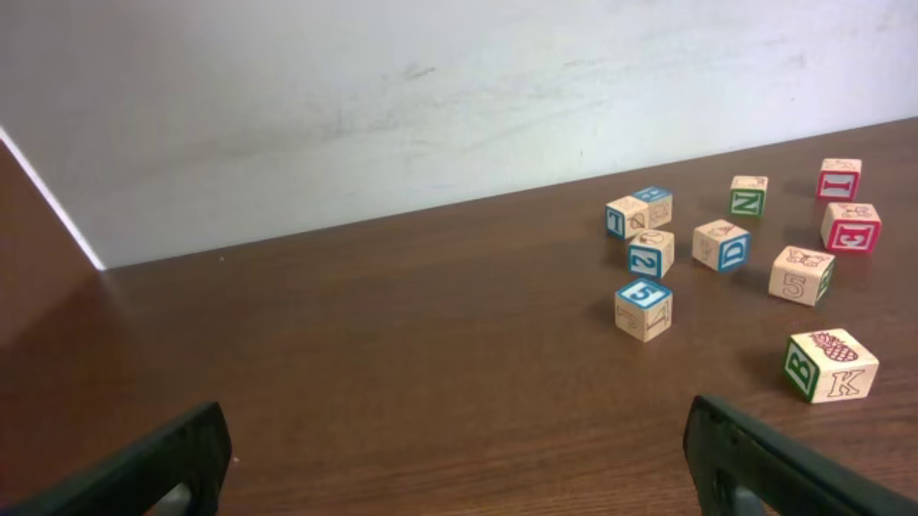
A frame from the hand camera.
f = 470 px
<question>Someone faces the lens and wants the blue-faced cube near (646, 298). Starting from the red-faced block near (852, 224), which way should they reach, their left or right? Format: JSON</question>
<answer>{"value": "right"}</answer>
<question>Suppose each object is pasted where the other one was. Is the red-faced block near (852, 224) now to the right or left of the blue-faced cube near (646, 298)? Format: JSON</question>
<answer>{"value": "left"}</answer>
